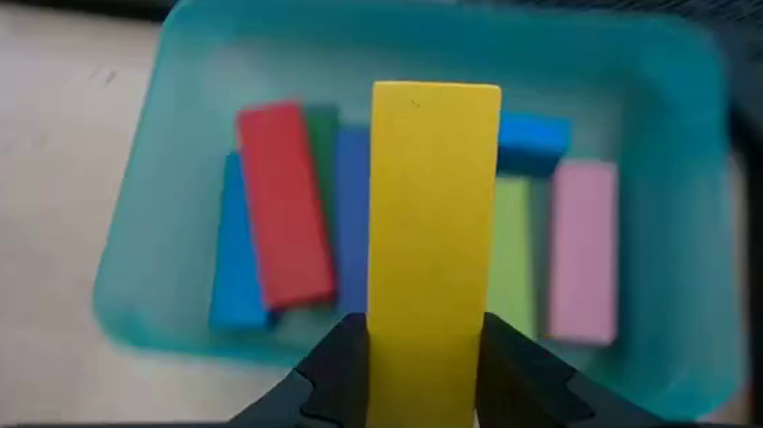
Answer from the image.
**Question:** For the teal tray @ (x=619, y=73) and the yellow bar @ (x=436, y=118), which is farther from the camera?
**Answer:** the teal tray

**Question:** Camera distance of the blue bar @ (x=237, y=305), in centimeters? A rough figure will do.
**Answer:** 18 cm

